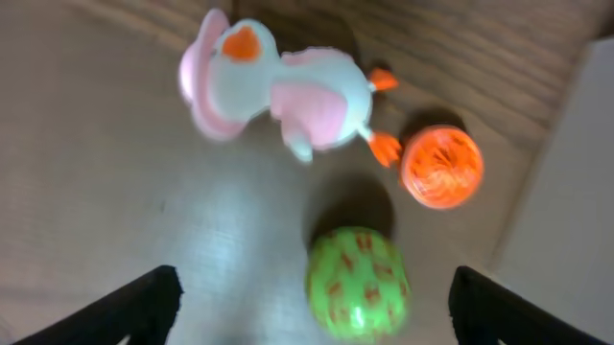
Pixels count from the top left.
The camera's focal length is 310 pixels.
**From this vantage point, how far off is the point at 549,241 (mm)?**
Somewhere near 203 mm.

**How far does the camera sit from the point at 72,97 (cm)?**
19.1 cm or so.

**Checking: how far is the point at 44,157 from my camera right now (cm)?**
The camera is 19.6 cm from the point at 44,157.

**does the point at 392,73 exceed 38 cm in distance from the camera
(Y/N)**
N

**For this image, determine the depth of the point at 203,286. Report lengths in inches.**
Looks like 8.8 in.

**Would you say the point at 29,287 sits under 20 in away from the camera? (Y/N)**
Y

